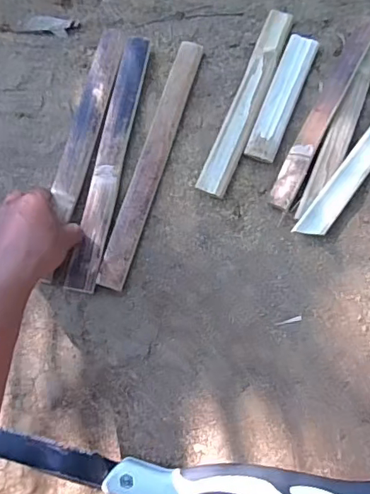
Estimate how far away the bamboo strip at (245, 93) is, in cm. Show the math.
Endpoints: (284, 12), (208, 194)
True size ≈ 26.3 cm
Size in pixels = √((284 − 208)² + (194 − 12)²) = 197 px
Focal length ≈ 490 px
Depth = focal length × true size / size in pixels = 490 × 26.3 / 197 = 65.4 cm
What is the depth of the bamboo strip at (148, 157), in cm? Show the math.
Endpoints: (192, 42), (107, 290)
True size ≈ 33.3 cm
Size in pixels = √((192 − 107)² + (290 − 42)²) = 262 px
Depth = focal length × true size / size in pixels = 490 × 33.3 / 262 = 62.3 cm
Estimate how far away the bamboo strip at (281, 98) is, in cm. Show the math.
Endpoints: (306, 37), (257, 160)
True size ≈ 17.6 cm
Size in pixels = √((306 − 257)² + (160 − 37)²) = 132 px
Depth = focal length × true size / size in pixels = 490 × 17.6 / 132 = 65.3 cm
